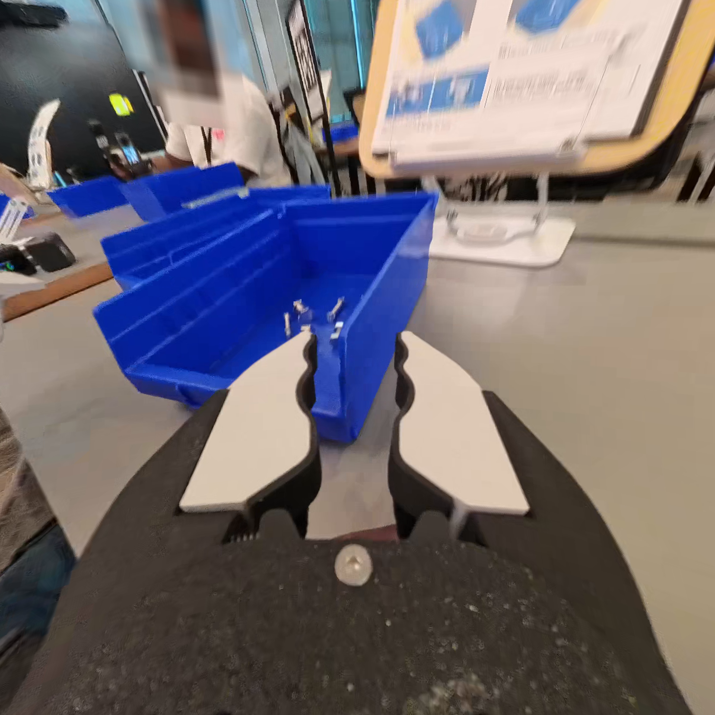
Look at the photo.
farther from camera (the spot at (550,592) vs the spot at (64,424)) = The spot at (64,424)
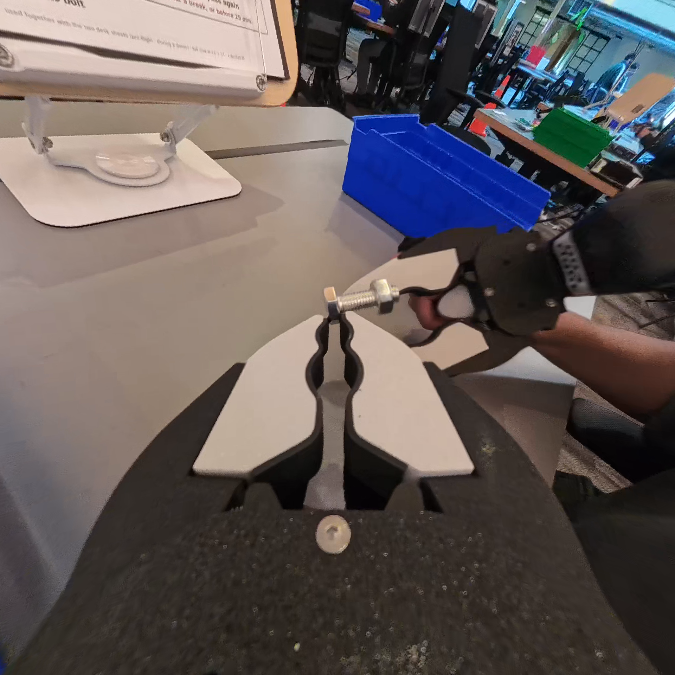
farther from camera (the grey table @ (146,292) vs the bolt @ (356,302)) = The grey table
